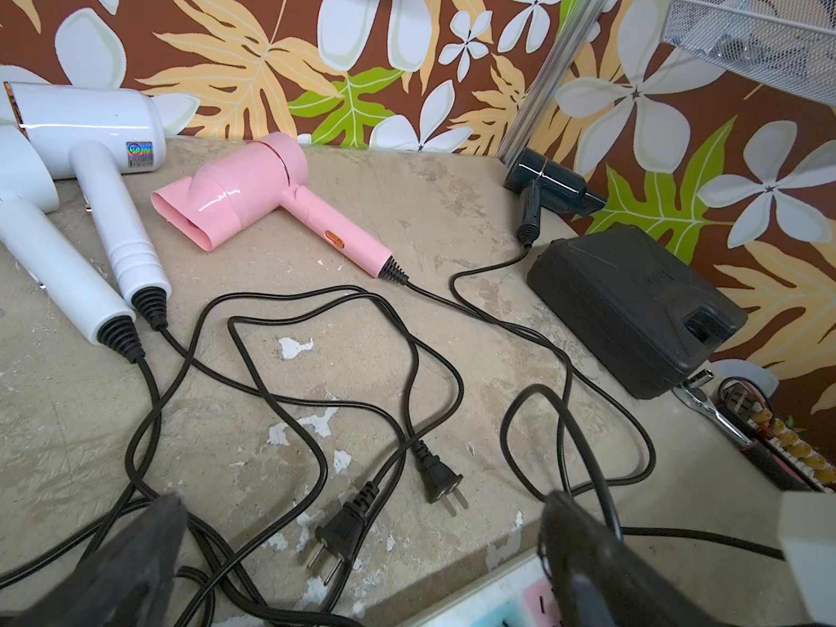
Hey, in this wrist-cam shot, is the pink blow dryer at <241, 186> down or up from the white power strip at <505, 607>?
Up

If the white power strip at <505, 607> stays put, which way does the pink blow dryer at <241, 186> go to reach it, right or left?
Right

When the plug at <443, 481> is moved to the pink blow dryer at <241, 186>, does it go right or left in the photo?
Left

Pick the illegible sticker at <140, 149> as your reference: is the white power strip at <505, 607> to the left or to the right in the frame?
Right

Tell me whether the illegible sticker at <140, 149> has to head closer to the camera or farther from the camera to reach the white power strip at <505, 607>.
Closer

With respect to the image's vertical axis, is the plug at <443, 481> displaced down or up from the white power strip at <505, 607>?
Up

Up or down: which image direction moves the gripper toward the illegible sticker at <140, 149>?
Up

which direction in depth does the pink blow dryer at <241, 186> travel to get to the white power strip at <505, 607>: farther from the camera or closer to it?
Closer

